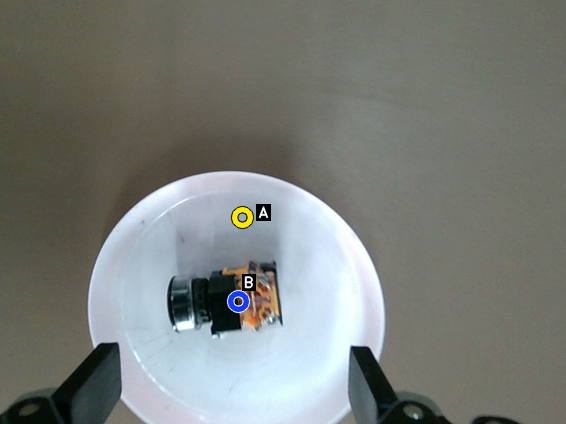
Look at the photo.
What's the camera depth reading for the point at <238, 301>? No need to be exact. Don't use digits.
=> Nine inches
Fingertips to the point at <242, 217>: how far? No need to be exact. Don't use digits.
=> Four inches
